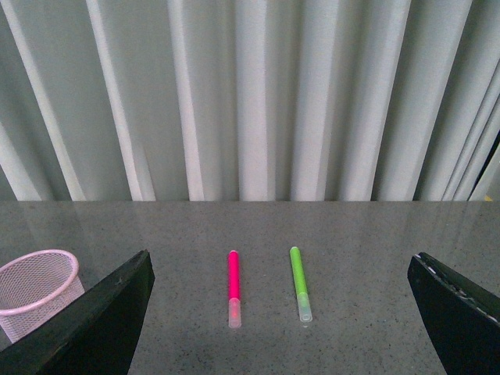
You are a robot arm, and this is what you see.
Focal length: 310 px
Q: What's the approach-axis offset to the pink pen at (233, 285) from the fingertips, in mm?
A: About 234 mm.
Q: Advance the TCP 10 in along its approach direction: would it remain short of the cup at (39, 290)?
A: No.
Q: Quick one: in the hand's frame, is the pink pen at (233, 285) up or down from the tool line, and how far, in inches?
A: It's 10.3 in down in the gripper's frame.
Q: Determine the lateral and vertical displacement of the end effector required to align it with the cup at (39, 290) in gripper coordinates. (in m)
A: It's 0.259 m left and 0.215 m down.
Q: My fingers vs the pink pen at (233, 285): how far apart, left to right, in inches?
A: Probably 1.3 in left.
